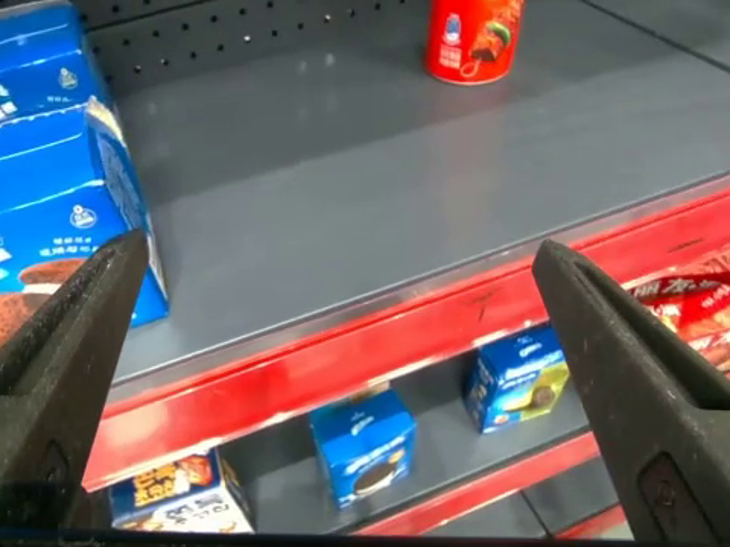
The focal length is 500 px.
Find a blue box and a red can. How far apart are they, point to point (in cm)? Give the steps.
Blue box: at (364, 430), depth: about 48.8 cm
Red can: at (475, 25), depth: about 34.2 cm
Offset across the image: about 32.9 cm
Depth offset = 48.8 - 34.2 = 14.6 cm
Total distance = sqrt(offset across the image^2 + depth offset^2) = sqrt(32.9^2 + 14.6^2) = 36.0 cm
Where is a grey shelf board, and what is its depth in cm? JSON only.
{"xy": [342, 175], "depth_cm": 32.3}
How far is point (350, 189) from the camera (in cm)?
31.4
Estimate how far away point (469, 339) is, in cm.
27.7
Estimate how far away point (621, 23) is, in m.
0.412
